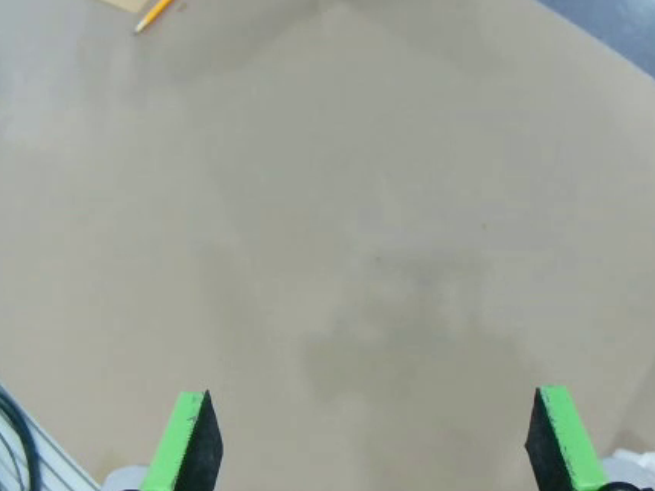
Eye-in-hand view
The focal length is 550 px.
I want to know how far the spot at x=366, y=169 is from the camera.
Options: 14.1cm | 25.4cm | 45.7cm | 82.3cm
45.7cm
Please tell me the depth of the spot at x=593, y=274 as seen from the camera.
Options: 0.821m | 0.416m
0.416m
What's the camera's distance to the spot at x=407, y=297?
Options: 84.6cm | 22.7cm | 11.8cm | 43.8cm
43.8cm
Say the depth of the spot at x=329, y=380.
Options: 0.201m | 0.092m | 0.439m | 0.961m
0.439m
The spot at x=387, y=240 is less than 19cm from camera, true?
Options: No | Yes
No
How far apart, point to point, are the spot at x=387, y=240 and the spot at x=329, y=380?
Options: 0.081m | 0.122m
0.122m
